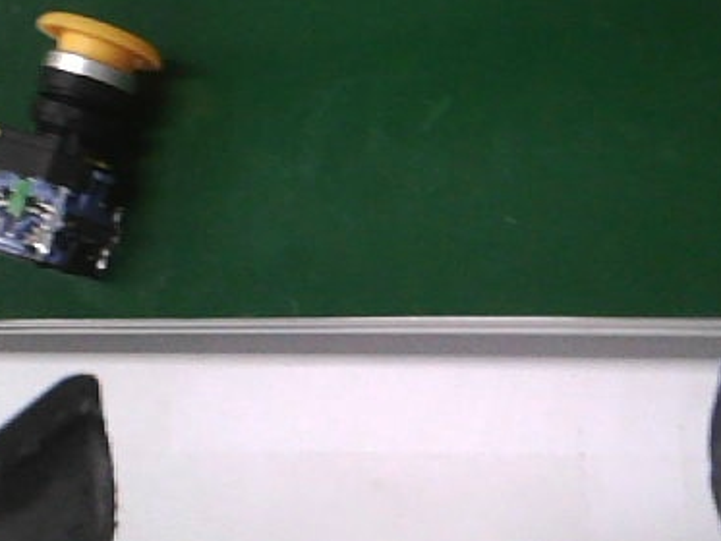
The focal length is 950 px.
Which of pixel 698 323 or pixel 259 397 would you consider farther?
pixel 259 397

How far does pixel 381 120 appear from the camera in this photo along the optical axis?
0.933 ft

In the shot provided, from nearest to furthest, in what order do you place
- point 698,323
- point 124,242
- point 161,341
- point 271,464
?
point 698,323, point 124,242, point 271,464, point 161,341

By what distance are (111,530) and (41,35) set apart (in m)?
0.262

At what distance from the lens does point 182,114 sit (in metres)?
0.311

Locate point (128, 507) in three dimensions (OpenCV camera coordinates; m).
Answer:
(-0.085, 0.086, 0.366)

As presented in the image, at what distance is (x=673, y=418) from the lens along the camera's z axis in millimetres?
304

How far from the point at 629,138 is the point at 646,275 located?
1.52 inches

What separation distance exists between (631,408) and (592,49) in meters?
0.118

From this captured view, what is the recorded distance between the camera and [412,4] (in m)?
0.289

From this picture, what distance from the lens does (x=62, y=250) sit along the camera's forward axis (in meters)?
0.293

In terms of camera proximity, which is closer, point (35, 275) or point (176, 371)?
point (35, 275)

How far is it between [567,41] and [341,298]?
99 millimetres

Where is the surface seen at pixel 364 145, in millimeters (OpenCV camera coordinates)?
(1, -37, 284)

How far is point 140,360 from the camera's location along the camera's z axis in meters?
0.378

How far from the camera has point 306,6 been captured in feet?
0.992

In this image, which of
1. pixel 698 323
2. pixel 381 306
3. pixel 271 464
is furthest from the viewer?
pixel 271 464

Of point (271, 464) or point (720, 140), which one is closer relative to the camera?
point (720, 140)

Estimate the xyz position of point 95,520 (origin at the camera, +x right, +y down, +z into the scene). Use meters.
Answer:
(-0.029, 0.027, 0.111)

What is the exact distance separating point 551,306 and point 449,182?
0.153 ft

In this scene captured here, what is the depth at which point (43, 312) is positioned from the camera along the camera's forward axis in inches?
12.34

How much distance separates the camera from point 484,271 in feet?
0.863

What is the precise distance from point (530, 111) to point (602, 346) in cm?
9.1
